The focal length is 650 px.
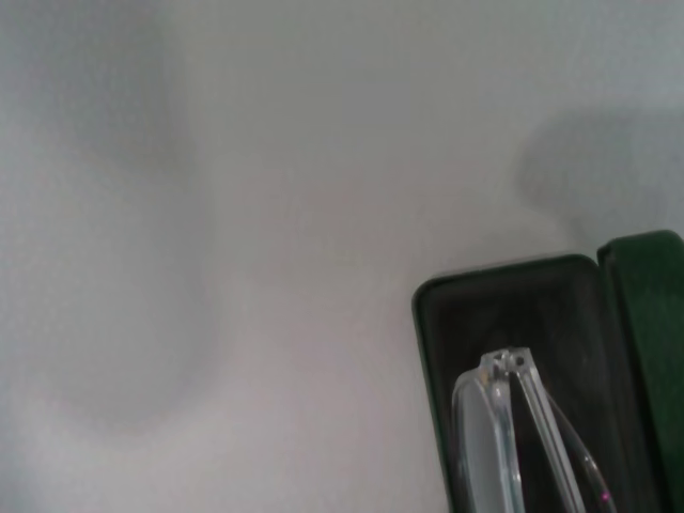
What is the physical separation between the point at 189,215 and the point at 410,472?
0.411 feet

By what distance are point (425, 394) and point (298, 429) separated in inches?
1.89

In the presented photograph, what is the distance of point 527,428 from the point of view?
221 millimetres

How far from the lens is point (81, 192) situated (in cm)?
24.7

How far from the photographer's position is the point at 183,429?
23.7 cm

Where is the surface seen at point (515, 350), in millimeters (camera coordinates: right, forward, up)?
(57, 223, -31)

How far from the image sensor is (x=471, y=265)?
24.0 cm

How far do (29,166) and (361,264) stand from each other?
0.132 metres

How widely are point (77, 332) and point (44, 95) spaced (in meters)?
0.092

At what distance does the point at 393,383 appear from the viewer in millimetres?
237

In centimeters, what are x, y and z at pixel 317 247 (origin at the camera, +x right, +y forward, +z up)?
(-1.2, 24.3, 0.4)

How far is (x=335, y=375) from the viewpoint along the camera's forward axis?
0.238m

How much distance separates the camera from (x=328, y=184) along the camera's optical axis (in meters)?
0.246

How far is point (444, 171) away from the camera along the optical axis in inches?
9.61
